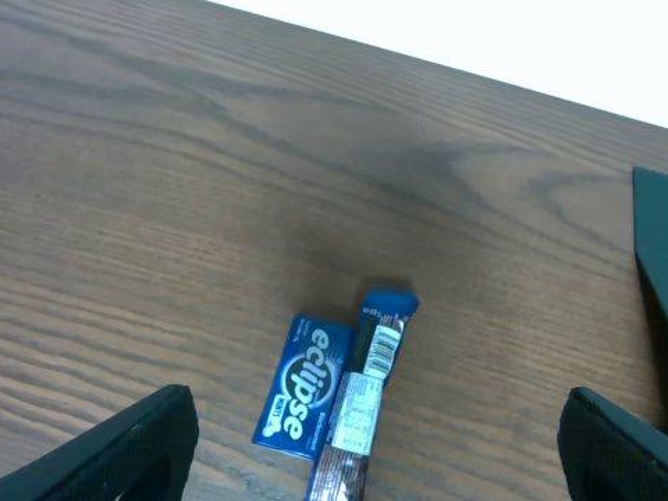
lateral gap to the blue Eclipse gum pack near x=292, y=423	5 cm to the left
measured depth of the blue Eclipse gum pack near x=292, y=423	25 cm
